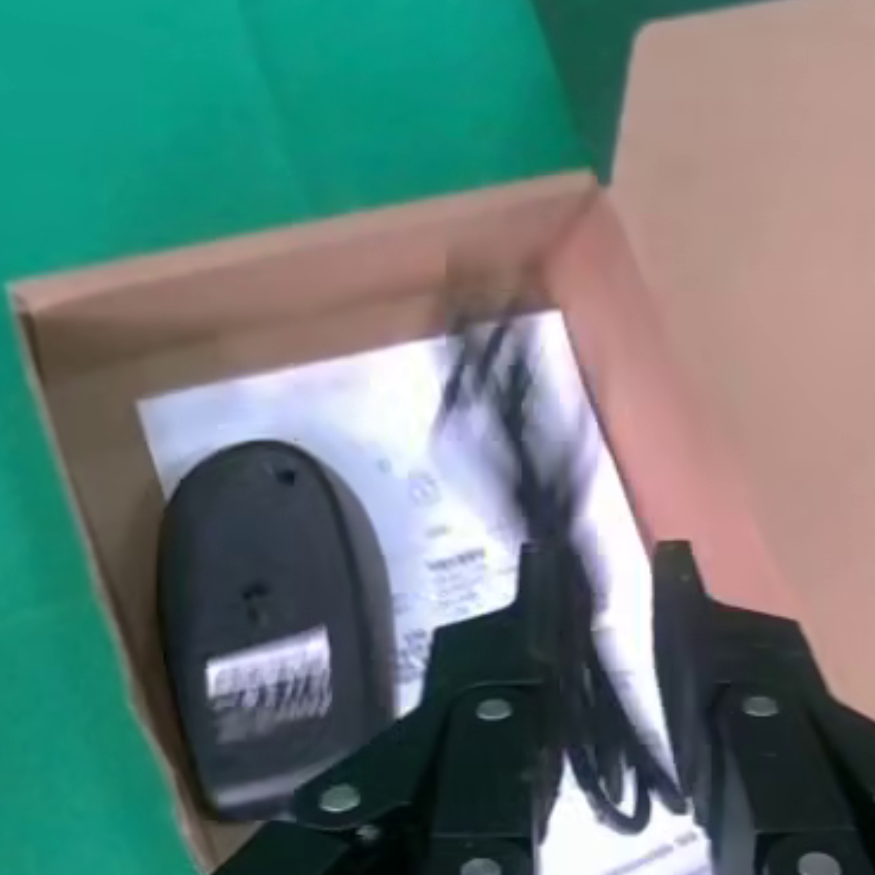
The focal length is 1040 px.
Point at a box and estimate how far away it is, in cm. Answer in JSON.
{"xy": [857, 276], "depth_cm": 36.6}
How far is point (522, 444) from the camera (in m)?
0.35
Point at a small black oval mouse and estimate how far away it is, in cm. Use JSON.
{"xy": [271, 572], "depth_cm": 29.5}
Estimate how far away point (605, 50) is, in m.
0.42
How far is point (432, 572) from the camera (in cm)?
33.1
